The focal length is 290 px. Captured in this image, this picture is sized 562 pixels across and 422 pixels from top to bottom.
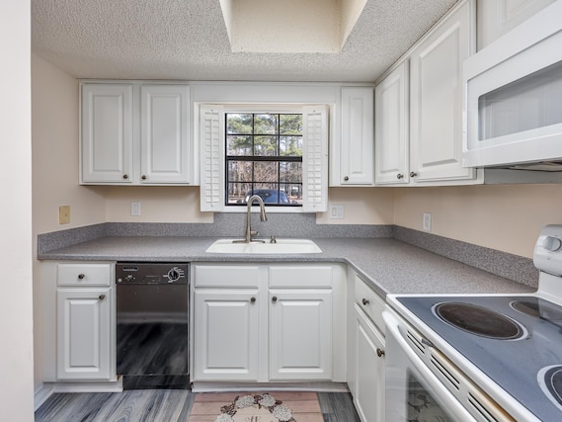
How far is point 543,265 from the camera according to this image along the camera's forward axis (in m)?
1.01

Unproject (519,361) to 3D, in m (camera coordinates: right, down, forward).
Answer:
(0.53, 0.34, 0.67)

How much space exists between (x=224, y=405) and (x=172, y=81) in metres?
2.14

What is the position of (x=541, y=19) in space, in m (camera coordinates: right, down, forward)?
(0.61, -0.45, 0.71)

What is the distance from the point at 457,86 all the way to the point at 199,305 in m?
1.70

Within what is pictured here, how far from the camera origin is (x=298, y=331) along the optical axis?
69.3 inches

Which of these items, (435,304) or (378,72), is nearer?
(435,304)

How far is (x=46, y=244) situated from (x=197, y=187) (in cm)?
104

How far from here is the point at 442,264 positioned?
1.55m

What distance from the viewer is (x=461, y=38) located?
3.88 ft

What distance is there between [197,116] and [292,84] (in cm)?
74

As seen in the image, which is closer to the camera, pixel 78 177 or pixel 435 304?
pixel 435 304

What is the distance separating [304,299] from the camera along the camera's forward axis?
176cm

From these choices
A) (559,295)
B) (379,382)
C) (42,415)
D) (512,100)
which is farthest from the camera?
(42,415)

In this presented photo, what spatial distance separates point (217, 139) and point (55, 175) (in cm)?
109

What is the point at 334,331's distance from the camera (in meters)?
1.77

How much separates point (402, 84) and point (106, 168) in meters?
2.03

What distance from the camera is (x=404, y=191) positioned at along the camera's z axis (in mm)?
2233

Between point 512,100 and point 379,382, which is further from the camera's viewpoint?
point 379,382

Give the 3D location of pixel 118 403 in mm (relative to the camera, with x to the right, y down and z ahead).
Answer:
(-960, 1131, 1685)

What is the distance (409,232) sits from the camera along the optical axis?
213 cm

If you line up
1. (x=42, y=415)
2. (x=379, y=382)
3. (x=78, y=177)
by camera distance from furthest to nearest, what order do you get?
(x=78, y=177) → (x=42, y=415) → (x=379, y=382)

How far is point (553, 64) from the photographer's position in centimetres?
70
